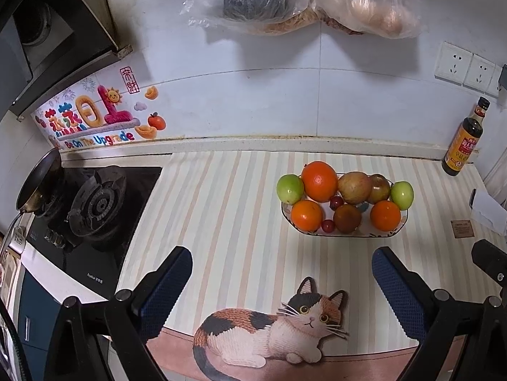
Input: If something is placed just right of the green apple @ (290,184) in the picture, is it on the side of the green apple that faces the sauce bottle @ (458,148)?
Output: Yes.
Input: If a cover slid in from the right edge of the image, would the green apple be hidden before or after the sauce bottle @ (458,148)?
Output: After.
